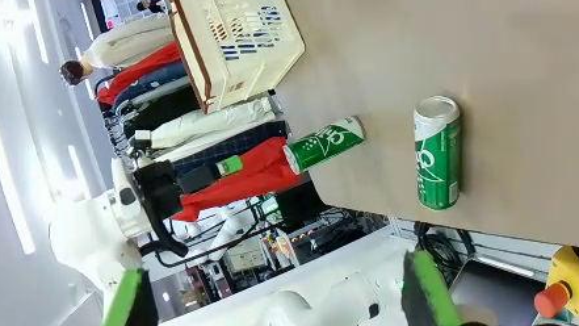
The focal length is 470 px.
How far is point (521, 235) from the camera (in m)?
0.460
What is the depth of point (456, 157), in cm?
51.2
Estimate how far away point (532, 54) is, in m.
0.358
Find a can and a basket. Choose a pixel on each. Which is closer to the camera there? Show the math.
Can: at (436, 115), depth ≈ 52.2 cm
Basket: at (234, 29), depth ≈ 87.9 cm
Depths: 52.2 < 87.9
Answer: can
